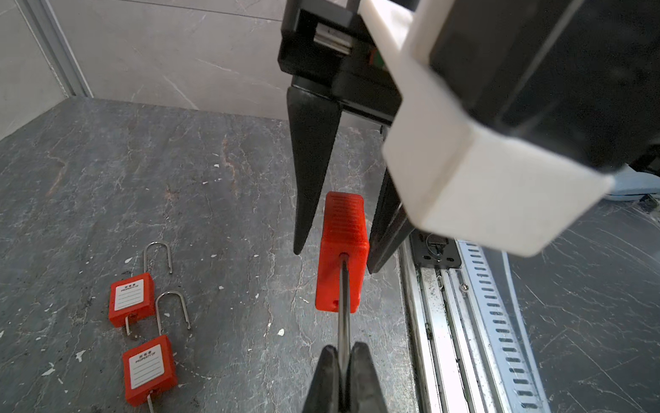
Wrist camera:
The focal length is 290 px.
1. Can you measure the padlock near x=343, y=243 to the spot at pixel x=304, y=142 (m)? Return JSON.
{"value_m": 0.042}
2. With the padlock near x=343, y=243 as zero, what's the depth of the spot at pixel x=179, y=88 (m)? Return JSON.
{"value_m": 0.593}
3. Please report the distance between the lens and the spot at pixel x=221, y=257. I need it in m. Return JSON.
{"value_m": 0.404}
